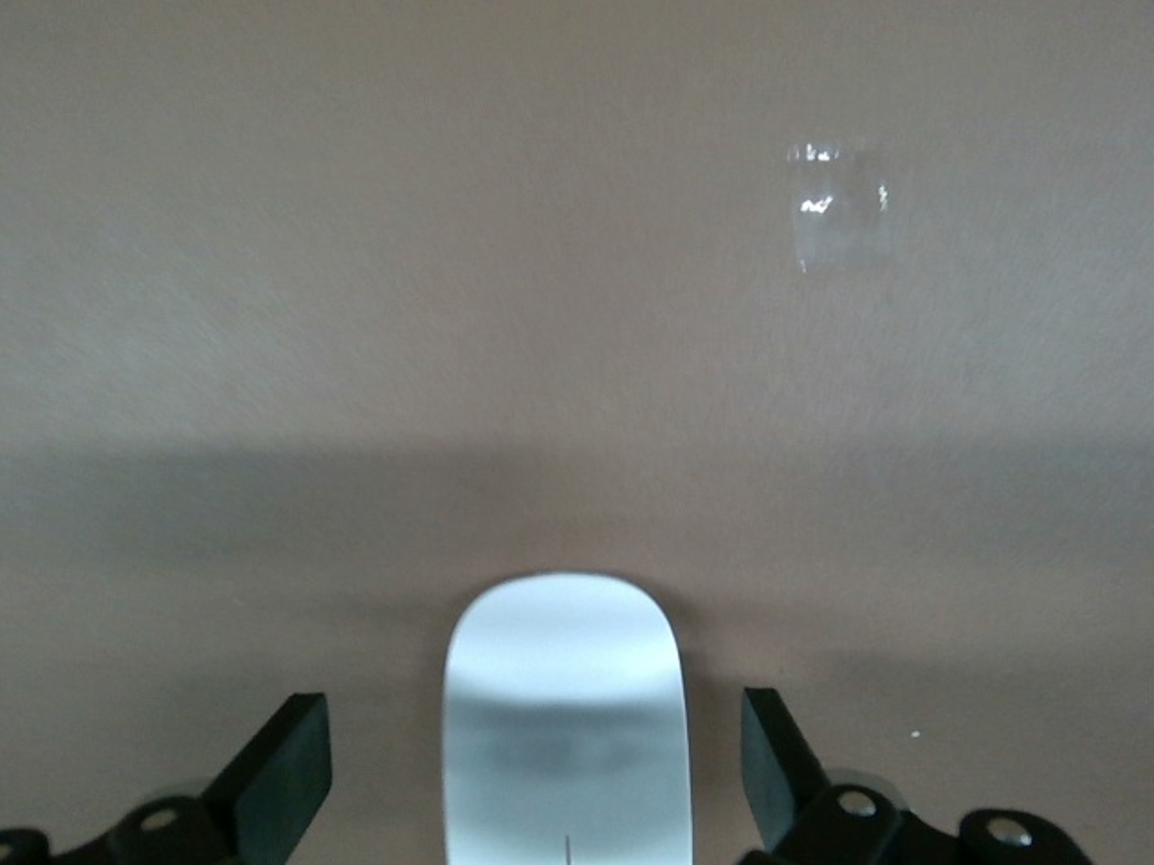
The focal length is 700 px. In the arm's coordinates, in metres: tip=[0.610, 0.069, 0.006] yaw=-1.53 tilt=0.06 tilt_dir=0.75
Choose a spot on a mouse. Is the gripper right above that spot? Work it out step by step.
Mouse: at (568, 718)
Going straight down, the gripper lands at: (544, 682)
Gap right in the picture ≈ 0.007 m
Gap up in the picture ≈ -0.009 m
Picture right, in the arm's axes = (cos(yaw), sin(yaw)) = (cos(-1.53), sin(-1.53)) = (0.041, -0.999)
Picture up, in the arm's axes = (-sin(yaw), cos(yaw)) = (0.999, 0.041)
Move = gap right * picture right + gap up * picture up = 0.007 * (0.041, -0.999) + (-0.009) * (0.999, 0.041) = (-0.009, -0.007) m
Target = tip + move = (0.610, 0.069) + (-0.009, -0.007) = (0.601, 0.062) m
Distance to move = sqrt((-0.009)^2 + (-0.007)^2) = 0.011 m
Lined up (within 0.02 m)? 0.011 < 0.02, so yes
